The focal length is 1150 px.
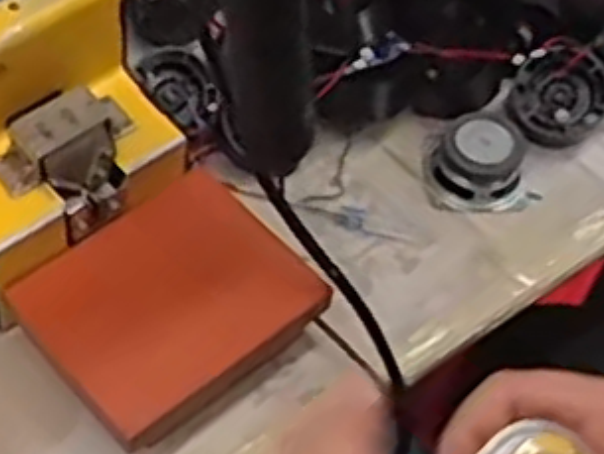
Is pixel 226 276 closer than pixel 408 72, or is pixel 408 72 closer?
pixel 226 276

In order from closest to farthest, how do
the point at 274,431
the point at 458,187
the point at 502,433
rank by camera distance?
the point at 502,433 < the point at 274,431 < the point at 458,187

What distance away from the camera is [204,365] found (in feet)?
1.819

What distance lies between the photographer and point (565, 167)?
26.88 inches

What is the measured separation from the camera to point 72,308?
1.840 feet

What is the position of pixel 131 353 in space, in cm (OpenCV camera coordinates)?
(-8.3, 6.2, 55.4)

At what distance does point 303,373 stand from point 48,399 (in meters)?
0.131

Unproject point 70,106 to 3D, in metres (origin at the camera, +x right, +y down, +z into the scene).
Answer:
(-0.113, -0.059, 0.556)

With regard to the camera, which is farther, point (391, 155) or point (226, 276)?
point (391, 155)

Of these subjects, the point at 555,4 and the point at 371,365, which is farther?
the point at 555,4

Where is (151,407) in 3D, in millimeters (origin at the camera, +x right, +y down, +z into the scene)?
(-71, 86, 541)

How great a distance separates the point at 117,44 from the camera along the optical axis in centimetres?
58.7

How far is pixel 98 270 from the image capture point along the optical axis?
571mm

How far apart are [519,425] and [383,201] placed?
0.818 ft

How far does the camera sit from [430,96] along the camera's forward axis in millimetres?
685

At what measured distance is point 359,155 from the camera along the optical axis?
26.70 inches

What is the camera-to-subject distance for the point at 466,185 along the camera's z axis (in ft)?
2.175

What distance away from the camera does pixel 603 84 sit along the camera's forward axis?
69.0 cm

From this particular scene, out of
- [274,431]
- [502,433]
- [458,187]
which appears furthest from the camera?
[458,187]

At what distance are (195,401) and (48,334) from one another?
80mm

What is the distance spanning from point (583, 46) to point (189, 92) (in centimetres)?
22.1

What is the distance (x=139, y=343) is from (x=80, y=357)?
0.030 metres
